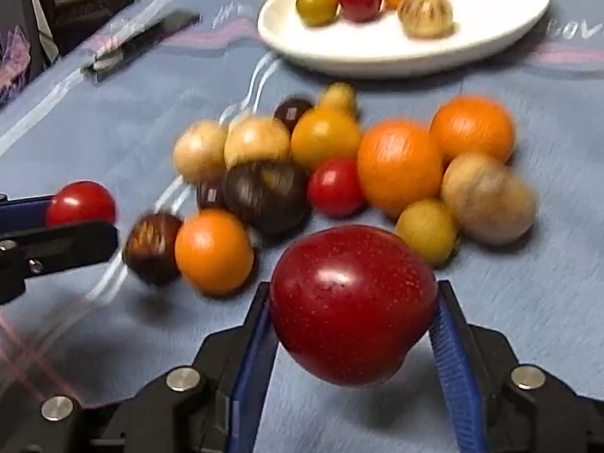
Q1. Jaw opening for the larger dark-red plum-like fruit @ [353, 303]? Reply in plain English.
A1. The real width of the larger dark-red plum-like fruit @ [353, 303] is roughly 3.9 cm.

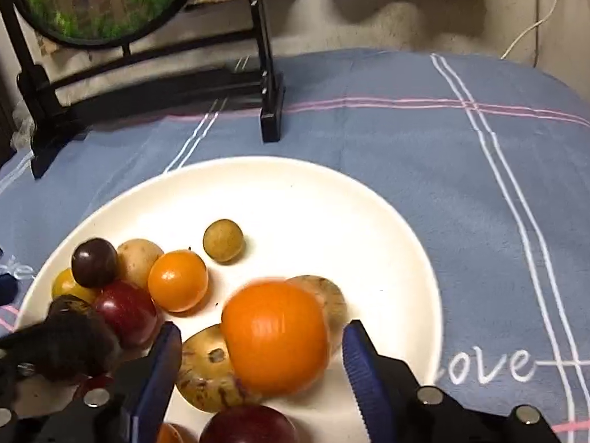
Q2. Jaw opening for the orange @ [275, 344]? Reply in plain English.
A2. The real width of the orange @ [275, 344] is roughly 4.0 cm.

